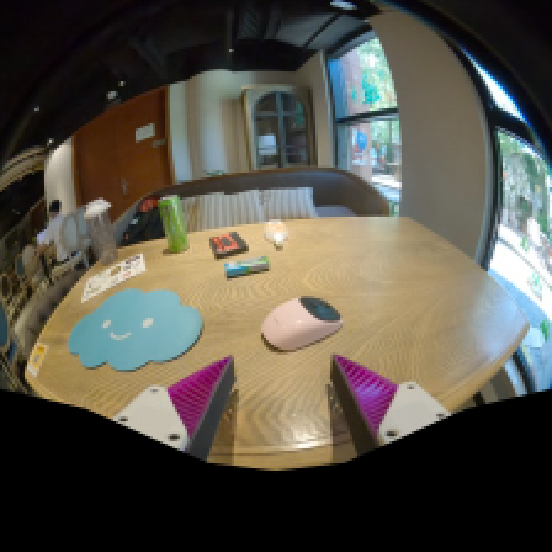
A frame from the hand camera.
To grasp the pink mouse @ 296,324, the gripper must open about 5.9 centimetres.
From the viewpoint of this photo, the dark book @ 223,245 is 50.8 centimetres away.
